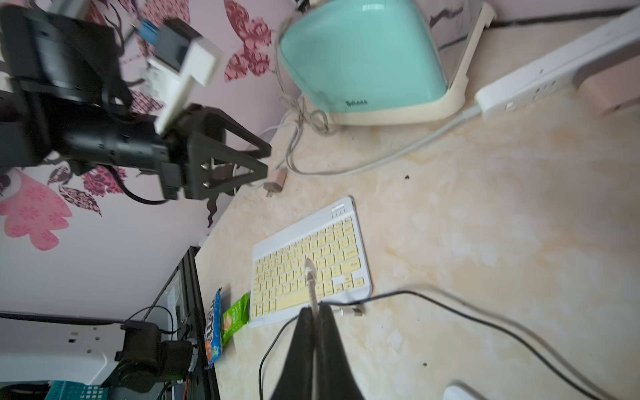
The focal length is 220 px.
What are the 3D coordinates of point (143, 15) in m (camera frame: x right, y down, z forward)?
(-0.350, -0.343, 0.464)

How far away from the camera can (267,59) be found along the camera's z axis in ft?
2.025

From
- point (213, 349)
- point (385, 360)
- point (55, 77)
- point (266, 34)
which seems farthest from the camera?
point (266, 34)

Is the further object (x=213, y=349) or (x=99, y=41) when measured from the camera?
(x=213, y=349)

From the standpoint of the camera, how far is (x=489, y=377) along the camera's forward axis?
19.9 centimetres

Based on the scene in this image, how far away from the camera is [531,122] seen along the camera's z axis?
0.256 metres

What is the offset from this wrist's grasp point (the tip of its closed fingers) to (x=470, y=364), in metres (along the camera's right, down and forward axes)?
(0.148, 0.100, 0.114)

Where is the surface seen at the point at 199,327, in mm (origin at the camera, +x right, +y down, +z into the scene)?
(-250, 279, 496)

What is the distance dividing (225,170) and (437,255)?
0.263 meters

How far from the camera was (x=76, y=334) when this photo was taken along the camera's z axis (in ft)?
1.092

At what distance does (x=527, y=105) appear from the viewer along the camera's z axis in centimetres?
26.5

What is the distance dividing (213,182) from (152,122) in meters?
0.084

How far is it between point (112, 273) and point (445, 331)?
2.671 ft

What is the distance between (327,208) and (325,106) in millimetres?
184

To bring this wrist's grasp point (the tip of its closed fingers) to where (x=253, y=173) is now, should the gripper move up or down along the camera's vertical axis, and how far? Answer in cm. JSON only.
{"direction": "up", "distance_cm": 7.0}

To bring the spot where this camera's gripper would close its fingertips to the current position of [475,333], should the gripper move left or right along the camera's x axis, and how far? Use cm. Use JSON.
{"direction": "right", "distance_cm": 15.7}

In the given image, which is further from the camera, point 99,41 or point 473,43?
point 473,43

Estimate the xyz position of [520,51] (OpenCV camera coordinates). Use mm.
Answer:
(276, -174, 296)

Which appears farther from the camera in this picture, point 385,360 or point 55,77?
point 385,360

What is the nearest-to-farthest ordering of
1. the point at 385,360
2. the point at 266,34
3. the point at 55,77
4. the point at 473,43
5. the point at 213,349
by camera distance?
the point at 55,77 → the point at 385,360 → the point at 473,43 → the point at 213,349 → the point at 266,34

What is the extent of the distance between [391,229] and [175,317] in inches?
23.23

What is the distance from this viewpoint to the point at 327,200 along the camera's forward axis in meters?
0.408

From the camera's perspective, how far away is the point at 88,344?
33.2cm

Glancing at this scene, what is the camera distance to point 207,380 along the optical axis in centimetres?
41.5

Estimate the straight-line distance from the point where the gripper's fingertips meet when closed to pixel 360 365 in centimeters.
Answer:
23.1

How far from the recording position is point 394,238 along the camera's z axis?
0.303m

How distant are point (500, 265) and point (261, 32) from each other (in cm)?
66.5
